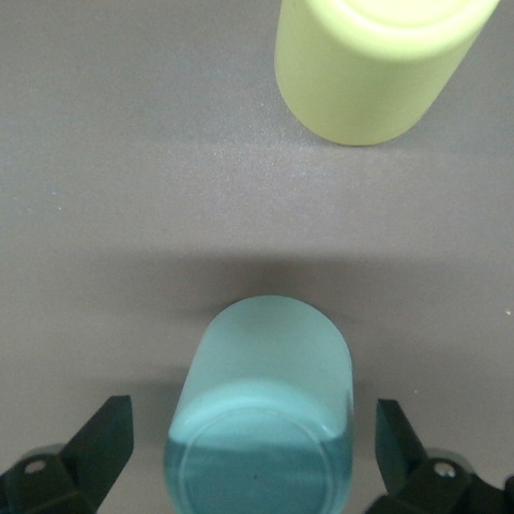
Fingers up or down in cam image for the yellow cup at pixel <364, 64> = up
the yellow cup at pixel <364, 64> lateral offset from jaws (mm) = 33 to the right
